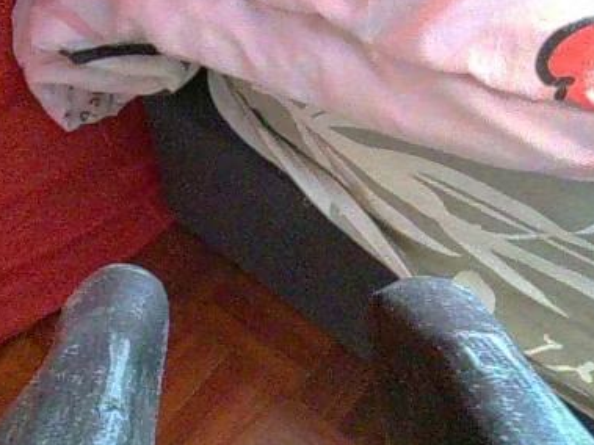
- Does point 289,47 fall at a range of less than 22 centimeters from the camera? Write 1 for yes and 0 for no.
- 0
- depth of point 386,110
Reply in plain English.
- From the lens, point 386,110 is about 29.8 centimeters away.
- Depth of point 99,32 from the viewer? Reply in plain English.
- Point 99,32 appears at a camera distance of 39.7 centimeters.
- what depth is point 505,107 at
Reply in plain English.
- The z-distance from the camera to point 505,107 is 26.2 centimeters.
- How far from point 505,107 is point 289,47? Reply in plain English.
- The direct distance between point 289,47 and point 505,107 works out to 10.8 centimeters.
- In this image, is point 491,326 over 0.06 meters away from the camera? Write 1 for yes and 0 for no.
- 1
